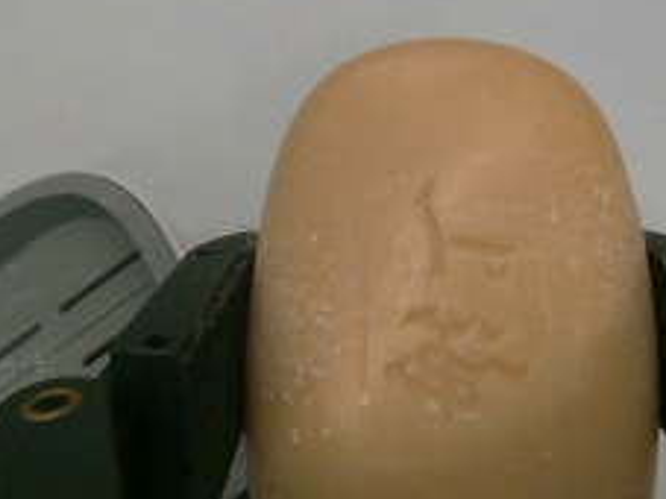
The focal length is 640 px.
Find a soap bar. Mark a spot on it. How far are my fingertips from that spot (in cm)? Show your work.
Where the fingertips would meet: pixel (430, 283), depth: about 11.4 cm
Soap bar: pixel (450, 353), depth: about 7.2 cm
Forward = object depth - fingertip depth = 7.2 - 11.4 = -4.2 cm
Right of the fingertips: about -0.1 cm
Down from the fingertips: about 0.5 cm
Straight-line distance = sqrt(forward^2 + right^2 + down^2) = sqrt((-4.2)^2 + (-0.1)^2 + 0.5^2) = 4.2 cm
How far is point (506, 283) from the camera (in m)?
0.07
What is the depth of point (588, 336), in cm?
7.5
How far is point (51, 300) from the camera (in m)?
0.16
